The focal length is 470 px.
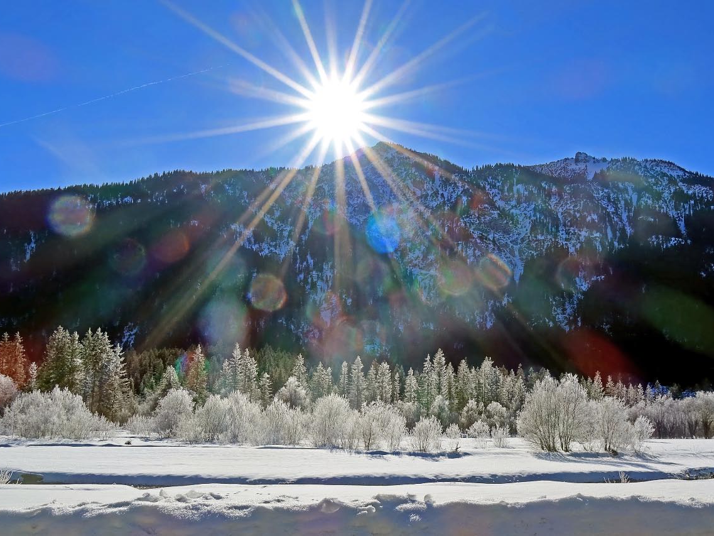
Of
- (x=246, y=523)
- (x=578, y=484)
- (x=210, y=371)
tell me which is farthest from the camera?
(x=210, y=371)

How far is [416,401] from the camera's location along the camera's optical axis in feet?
206

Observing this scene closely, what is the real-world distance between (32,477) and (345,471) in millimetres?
9303

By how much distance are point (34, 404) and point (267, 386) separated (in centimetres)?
2885

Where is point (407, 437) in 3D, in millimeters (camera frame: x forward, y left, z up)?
(31097, -3308, -11291)

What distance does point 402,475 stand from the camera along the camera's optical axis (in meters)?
14.4

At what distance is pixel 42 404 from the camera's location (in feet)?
94.5

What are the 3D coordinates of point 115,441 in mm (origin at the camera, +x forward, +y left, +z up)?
(26334, 13844, -9964)

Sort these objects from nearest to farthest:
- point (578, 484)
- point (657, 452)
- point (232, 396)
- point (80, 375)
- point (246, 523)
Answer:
point (246, 523) < point (578, 484) < point (657, 452) < point (232, 396) < point (80, 375)

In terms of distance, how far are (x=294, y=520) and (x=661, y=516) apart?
724 centimetres

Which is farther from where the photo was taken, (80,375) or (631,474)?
(80,375)

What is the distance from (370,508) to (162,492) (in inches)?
152

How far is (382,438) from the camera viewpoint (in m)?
27.2

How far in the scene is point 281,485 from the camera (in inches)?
442

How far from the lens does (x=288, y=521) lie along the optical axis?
8177 mm

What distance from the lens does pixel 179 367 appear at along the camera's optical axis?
244 ft

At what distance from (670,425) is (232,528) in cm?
6586

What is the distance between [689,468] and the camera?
65.6 ft

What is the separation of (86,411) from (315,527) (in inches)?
1106

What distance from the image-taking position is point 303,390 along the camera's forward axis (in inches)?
2153

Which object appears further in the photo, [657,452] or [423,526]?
[657,452]

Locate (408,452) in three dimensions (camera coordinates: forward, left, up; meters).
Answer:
(23.76, -2.59, -9.39)

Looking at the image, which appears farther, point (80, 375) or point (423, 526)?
point (80, 375)
